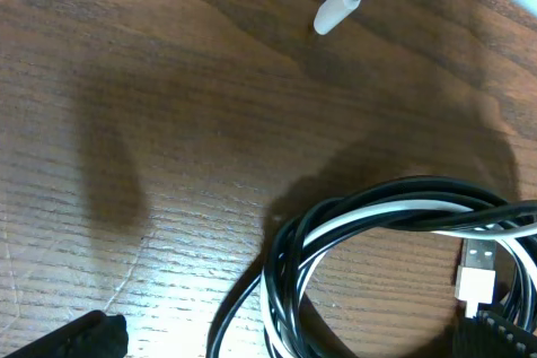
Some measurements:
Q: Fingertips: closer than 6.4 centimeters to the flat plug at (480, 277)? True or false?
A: false
